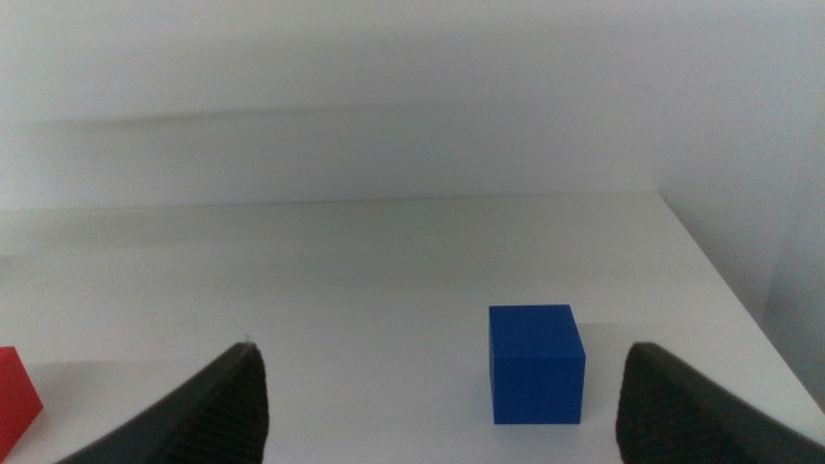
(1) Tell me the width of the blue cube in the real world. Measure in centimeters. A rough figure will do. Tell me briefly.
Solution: The breadth of the blue cube is about 5 centimetres.
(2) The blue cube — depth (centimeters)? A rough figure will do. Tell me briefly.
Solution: Seen from the camera, the blue cube lies at a depth of 32 centimetres.
